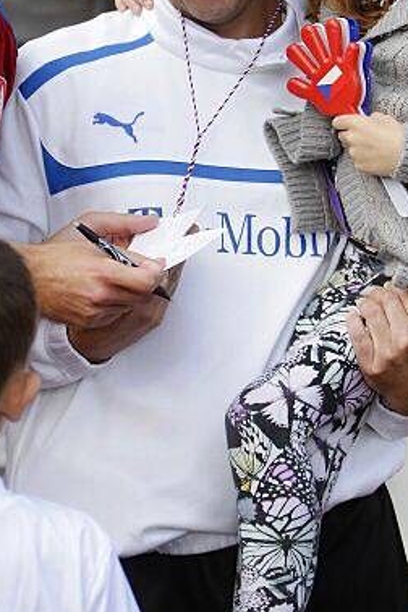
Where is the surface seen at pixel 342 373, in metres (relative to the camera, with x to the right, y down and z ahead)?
(0.20, 0.10, 5.59)

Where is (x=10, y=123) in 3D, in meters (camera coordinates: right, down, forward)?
(-0.29, -0.28, 5.79)

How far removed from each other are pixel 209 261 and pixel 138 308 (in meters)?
0.31

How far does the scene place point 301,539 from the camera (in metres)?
5.51

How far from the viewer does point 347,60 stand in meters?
5.67

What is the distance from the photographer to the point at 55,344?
5.55 meters

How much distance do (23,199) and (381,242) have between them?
54 cm

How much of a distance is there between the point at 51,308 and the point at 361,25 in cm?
101

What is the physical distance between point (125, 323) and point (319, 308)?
15.1 inches

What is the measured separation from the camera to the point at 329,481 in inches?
225

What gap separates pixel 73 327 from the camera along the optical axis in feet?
18.0

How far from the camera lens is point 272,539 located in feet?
17.9

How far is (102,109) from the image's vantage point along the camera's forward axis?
5816 mm

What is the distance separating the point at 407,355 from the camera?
18.2 feet

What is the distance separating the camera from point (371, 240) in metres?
5.78

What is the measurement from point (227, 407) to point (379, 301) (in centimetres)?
28

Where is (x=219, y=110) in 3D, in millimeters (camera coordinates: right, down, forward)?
(24, -299, 5862)

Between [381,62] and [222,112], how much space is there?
0.85ft
